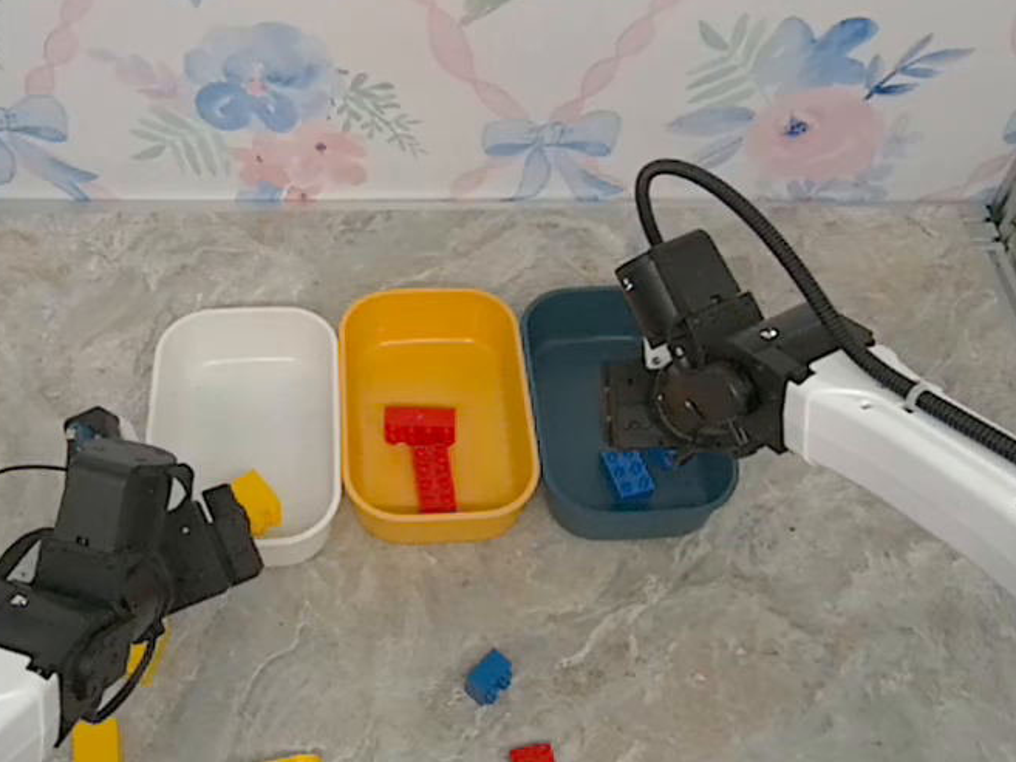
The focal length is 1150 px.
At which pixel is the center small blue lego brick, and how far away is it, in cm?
(494, 671), 89.7 cm
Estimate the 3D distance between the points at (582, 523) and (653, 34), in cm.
47.1
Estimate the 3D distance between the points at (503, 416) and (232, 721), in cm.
35.6
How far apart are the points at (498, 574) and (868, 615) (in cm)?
30.2
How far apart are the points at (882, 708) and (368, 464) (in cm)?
45.8
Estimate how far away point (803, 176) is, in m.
1.247
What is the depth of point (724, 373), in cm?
65.5
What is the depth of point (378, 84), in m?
1.156
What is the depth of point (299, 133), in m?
1.196
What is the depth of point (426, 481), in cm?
100.2
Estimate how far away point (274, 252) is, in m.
1.194
